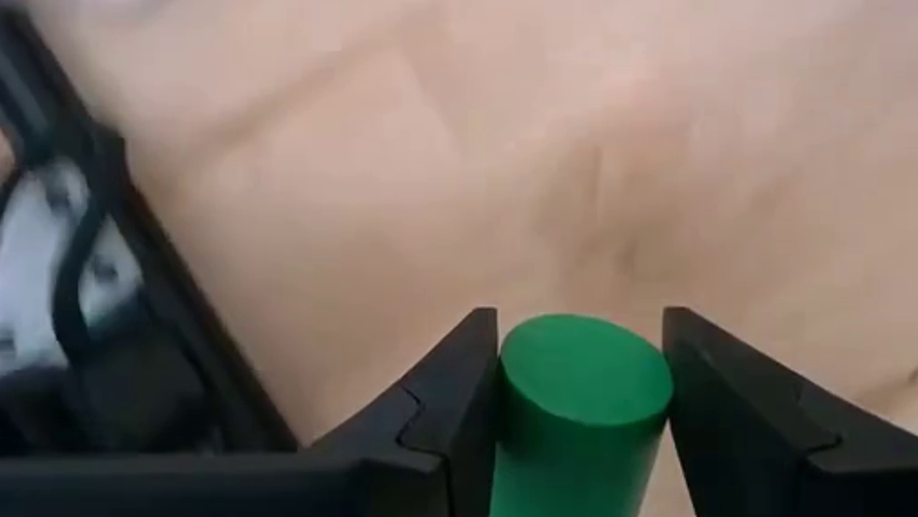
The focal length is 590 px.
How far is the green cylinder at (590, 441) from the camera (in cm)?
8.8
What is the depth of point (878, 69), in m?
0.175
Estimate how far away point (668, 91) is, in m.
0.188
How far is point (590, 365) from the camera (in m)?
0.089
